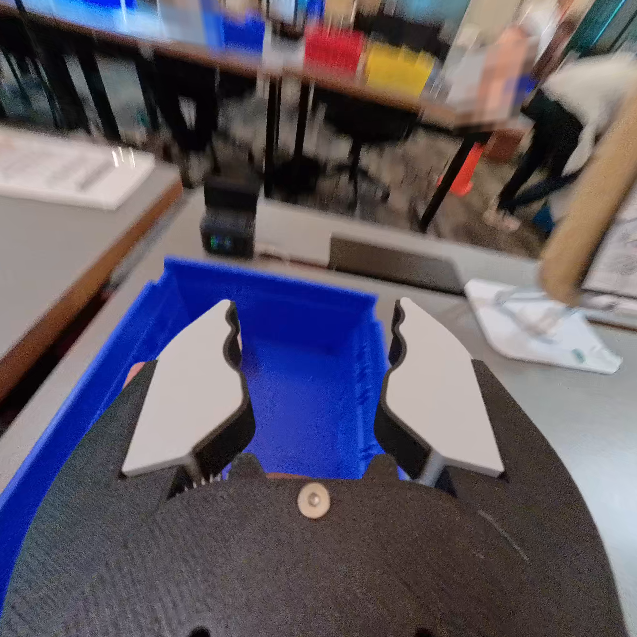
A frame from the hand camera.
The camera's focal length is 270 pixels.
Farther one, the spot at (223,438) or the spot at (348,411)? The spot at (348,411) lies farther out.
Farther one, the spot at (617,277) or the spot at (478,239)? The spot at (478,239) lies farther out.
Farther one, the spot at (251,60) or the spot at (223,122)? The spot at (223,122) lies farther out.
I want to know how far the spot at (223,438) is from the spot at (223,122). About 339.0 centimeters, straight-line.
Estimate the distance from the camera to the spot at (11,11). 112.0 centimeters, roughly.
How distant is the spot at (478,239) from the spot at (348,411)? 236.0 centimeters or so.
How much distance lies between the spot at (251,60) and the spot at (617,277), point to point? Just about 155.5 centimeters.
